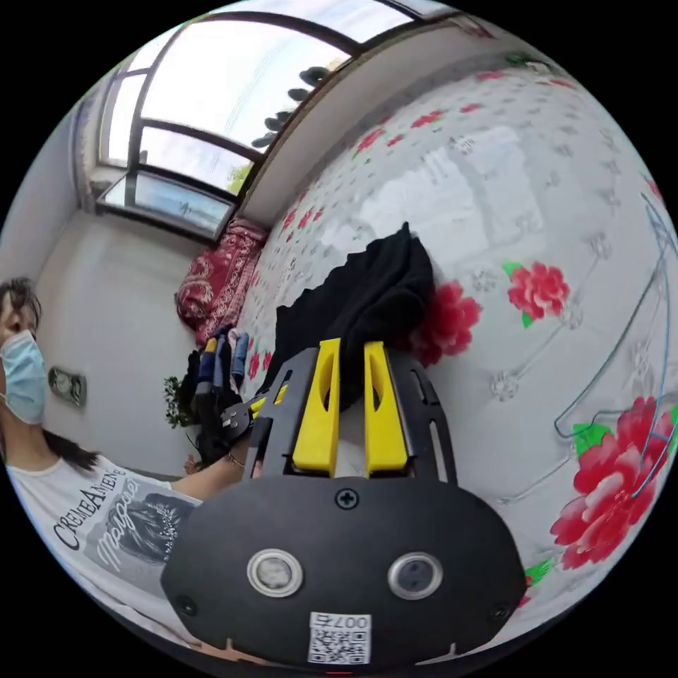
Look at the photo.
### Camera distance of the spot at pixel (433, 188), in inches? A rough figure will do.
I'd say 11 in.

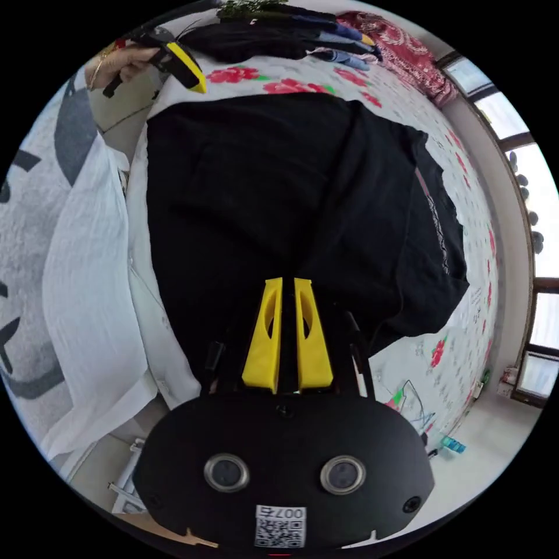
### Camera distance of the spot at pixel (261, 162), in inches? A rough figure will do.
I'd say 6 in.

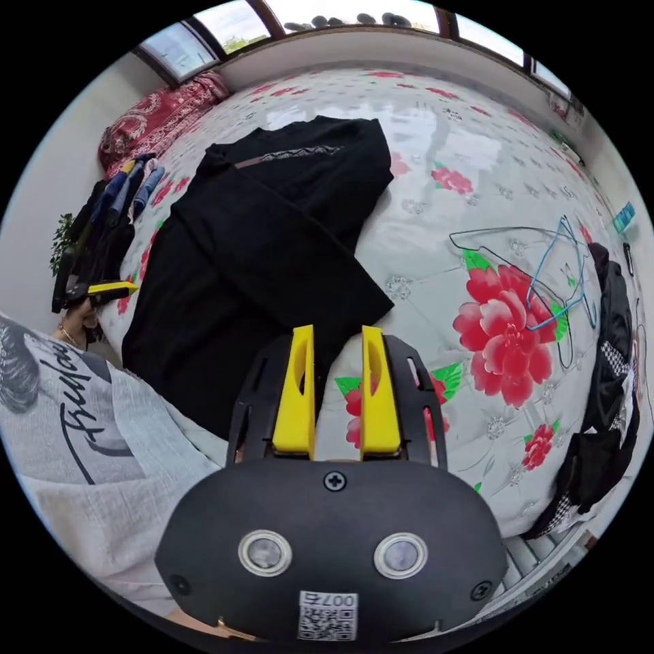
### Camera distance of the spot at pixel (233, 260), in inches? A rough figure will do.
I'd say 9 in.

